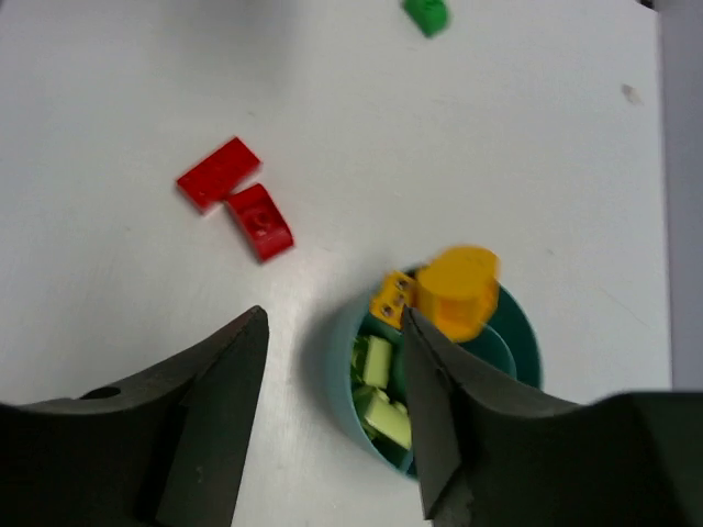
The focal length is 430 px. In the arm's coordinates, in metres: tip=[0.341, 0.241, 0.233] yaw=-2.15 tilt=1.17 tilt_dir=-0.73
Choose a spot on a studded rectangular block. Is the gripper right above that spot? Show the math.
Studded rectangular block: at (213, 178)
Where the gripper would land: (254, 353)
Offset right in the image ~ -0.044 m
Offset up in the image ~ 0.134 m
Image right, in the arm's axes = (cos(yaw), sin(yaw)) = (cos(-2.15), sin(-2.15)) = (-0.547, -0.837)
Image up, in the arm's axes = (-sin(yaw), cos(yaw)) = (0.837, -0.547)
Move = offset right * image right + offset up * image up = -0.044 * (-0.547, -0.837) + 0.134 * (0.837, -0.547) = (0.136, -0.036) m
New position = tip + move = (0.341, 0.241) + (0.136, -0.036) = (0.477, 0.205) m
Length of the move = sqrt(0.136**2 + (-0.036)**2) = 0.141 m
Lined up (within 0.02 m)? 0.141 >= 0.02, so no
